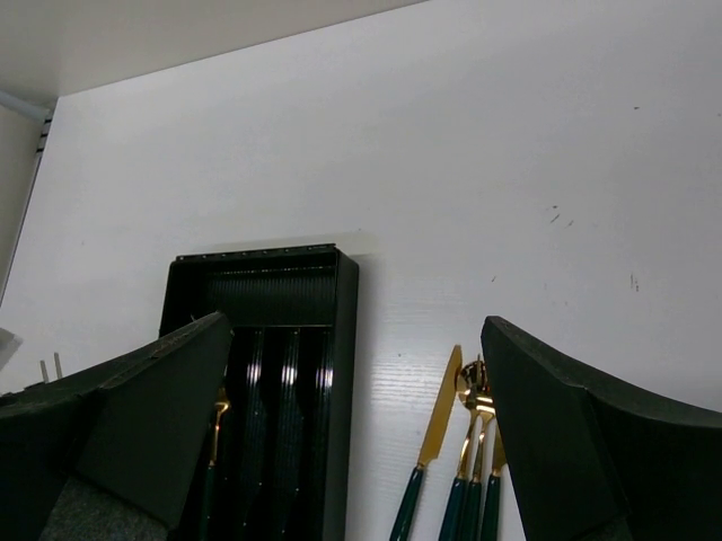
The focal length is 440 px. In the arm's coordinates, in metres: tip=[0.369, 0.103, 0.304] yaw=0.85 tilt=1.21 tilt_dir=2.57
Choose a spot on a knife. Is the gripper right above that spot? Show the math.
Knife: at (434, 433)
Spot straight below the gripper: (483, 378)
Gap right in the picture ~ -0.048 m
Gap up in the picture ~ -0.049 m
Picture right, in the arm's axes = (cos(yaw), sin(yaw)) = (cos(0.85), sin(0.85)) = (0.660, 0.751)
Picture up, in the arm's axes = (-sin(yaw), cos(yaw)) = (-0.751, 0.660)
Move = gap right * picture right + gap up * picture up = -0.048 * (0.660, 0.751) + (-0.049) * (-0.751, 0.660) = (0.005, -0.068) m
Goal = tip + move = (0.369, 0.103) + (0.005, -0.068) = (0.374, 0.035) m
Distance to move = sqrt(0.005**2 + (-0.068)**2) = 0.068 m
Lined up (within 0.02 m)? 0.068 >= 0.02, so no
